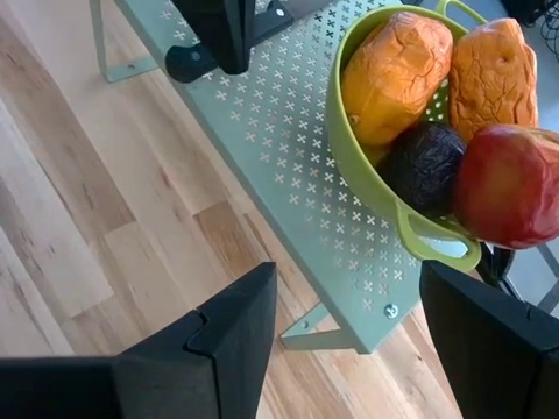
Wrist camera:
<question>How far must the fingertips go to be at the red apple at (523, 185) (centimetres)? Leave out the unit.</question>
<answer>10.1</answer>
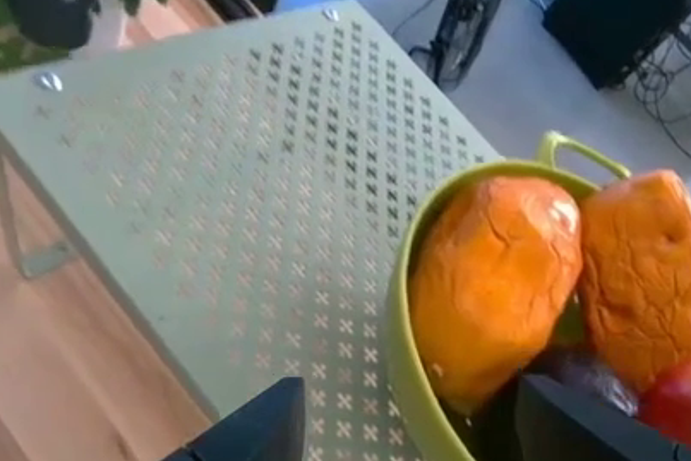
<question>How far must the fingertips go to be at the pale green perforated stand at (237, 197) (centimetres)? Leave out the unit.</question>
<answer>16.7</answer>
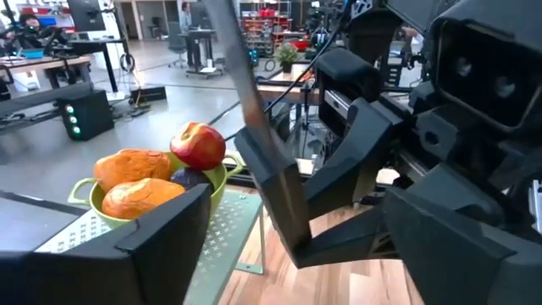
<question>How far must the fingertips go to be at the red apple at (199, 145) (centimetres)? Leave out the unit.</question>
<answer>24.4</answer>
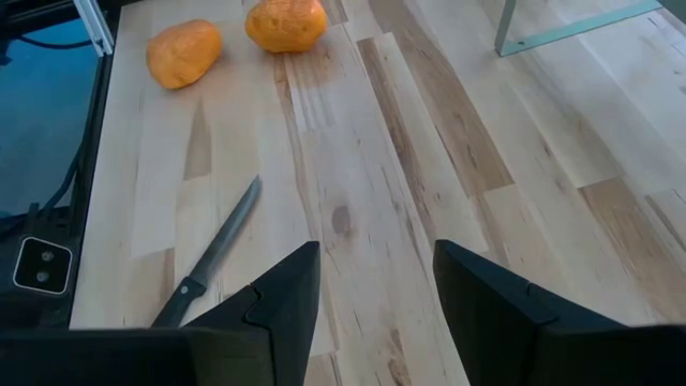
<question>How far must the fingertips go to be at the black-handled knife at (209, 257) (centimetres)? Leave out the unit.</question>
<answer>23.7</answer>
